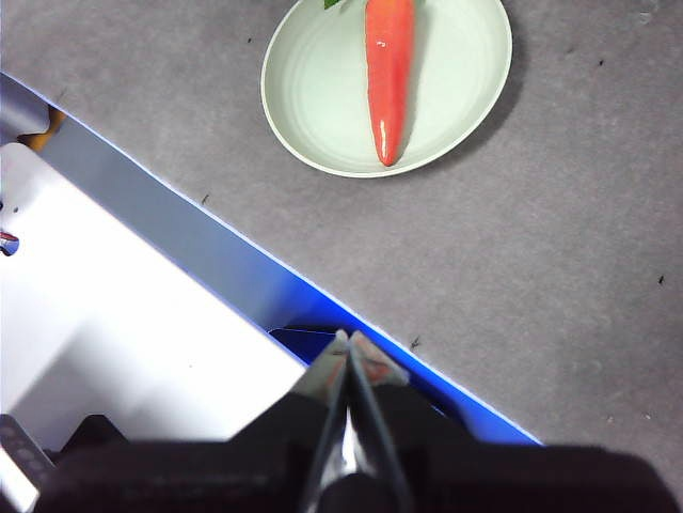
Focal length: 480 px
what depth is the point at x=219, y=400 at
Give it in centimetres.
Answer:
~36.4 cm.
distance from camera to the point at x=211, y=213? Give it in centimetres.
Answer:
~40.7 cm.
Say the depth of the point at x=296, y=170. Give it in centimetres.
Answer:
~40.0 cm.
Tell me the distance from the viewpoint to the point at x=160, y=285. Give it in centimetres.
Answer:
~40.3 cm.
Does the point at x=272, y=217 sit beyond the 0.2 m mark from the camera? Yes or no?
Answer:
Yes.
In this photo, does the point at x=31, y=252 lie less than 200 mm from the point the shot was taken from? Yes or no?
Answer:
No.
